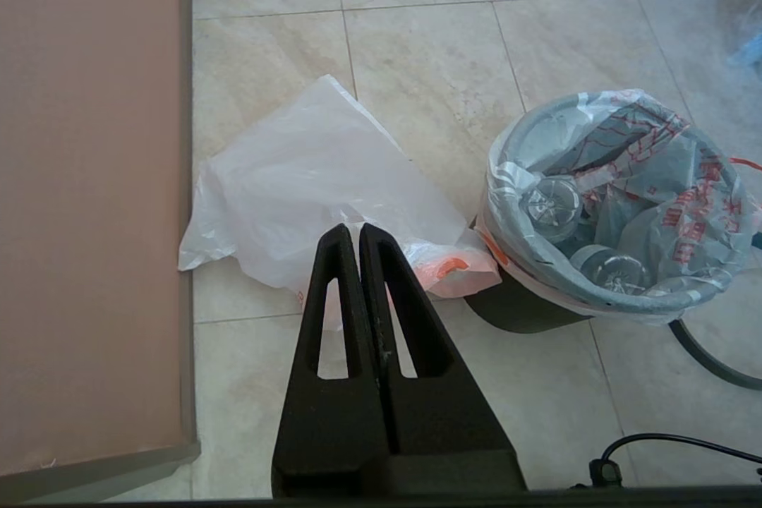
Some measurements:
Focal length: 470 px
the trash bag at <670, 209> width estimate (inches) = 10
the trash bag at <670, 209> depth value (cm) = 49
